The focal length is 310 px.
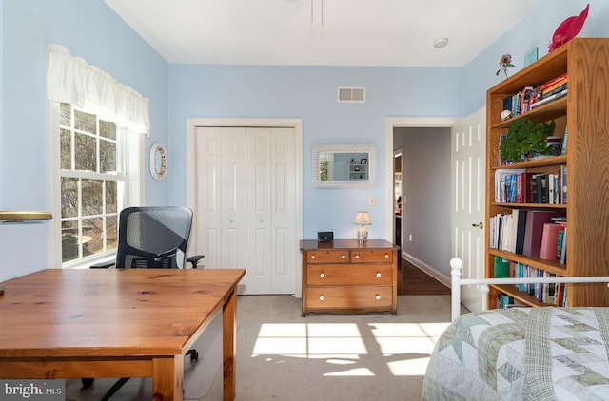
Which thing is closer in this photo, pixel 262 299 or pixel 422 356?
pixel 422 356

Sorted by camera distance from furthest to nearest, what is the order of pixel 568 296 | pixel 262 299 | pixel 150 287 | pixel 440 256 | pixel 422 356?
pixel 440 256
pixel 262 299
pixel 422 356
pixel 568 296
pixel 150 287

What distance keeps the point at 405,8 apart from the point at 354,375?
8.96 feet

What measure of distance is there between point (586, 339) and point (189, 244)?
3.38 meters

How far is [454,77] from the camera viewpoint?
11.7 feet

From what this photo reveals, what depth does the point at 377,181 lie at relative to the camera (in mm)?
3551

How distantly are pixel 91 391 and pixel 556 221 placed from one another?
3.09 meters

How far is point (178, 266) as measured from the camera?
7.10ft

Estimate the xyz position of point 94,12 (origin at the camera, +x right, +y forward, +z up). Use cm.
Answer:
(-152, 227, 136)

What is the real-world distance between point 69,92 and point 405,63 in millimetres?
3125

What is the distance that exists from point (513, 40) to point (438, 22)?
70 cm

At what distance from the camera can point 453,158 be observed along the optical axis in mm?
3506

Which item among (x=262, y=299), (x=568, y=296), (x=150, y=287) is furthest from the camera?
(x=262, y=299)

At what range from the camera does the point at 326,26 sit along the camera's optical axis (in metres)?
2.72

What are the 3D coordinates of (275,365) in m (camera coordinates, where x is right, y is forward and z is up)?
(-0.20, 2.18, -1.15)

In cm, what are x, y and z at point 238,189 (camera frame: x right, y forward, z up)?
(-77, 363, 13)

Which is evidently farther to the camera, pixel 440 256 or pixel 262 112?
pixel 440 256

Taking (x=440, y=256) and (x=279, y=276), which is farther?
(x=440, y=256)

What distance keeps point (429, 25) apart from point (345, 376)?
2868 millimetres

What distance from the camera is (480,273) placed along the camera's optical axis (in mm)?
2949

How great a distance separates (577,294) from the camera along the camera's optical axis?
1.72 metres

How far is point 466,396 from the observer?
43.3 inches

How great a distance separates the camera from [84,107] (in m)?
2.06
